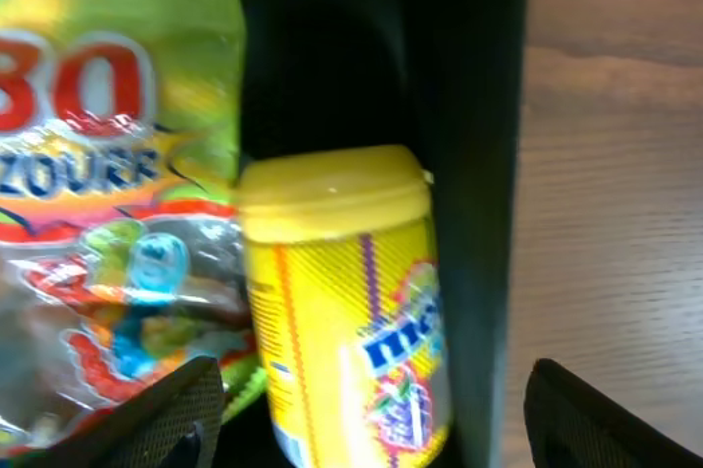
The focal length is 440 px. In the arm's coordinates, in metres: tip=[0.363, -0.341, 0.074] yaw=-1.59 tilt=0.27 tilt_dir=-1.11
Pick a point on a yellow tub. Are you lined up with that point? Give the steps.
Yellow tub: pixel (342, 322)
Spot straight below the gripper: (348, 328)
Error right in the image ≈ -0.001 m
Error up in the image ≈ 0.002 m
Image right, in the arm's axes = (cos(yaw), sin(yaw)) = (cos(-1.59), sin(-1.59)) = (-0.019, -1.000)
Image up, in the arm's axes = (-sin(yaw), cos(yaw)) = (1.000, -0.019)
Move = error right * image right + error up * image up = -0.001 * (-0.019, -1.000) + 0.002 * (1.000, -0.019) = (0.002, 0.001) m
New position = tip + move = (0.363, -0.341) + (0.002, 0.001) = (0.365, -0.340) m
Distance to move = sqrt(0.002^2 + 0.001^2) = 0.002 m
Lined up (within 0.02 m)? 0.002 < 0.02, so yes
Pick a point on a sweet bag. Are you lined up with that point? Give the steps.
Sweet bag: pixel (87, 255)
Spot straight below the gripper: (348, 328)
Error right in the image ≈ -0.072 m
Error up in the image ≈ 0.012 m
Image right, in the arm's axes = (cos(yaw), sin(yaw)) = (cos(-1.59), sin(-1.59)) = (-0.019, -1.000)
Image up, in the arm's axes = (-sin(yaw), cos(yaw)) = (1.000, -0.019)
Move = error right * image right + error up * image up = -0.072 * (-0.019, -1.000) + 0.012 * (1.000, -0.019) = (0.013, 0.072) m
New position = tip + move = (0.363, -0.341) + (0.013, 0.072) = (0.376, -0.269) m
Distance to move = sqrt(0.013^2 + 0.072^2) = 0.073 m
Lined up (within 0.02 m)? 0.073 >= 0.02, so no
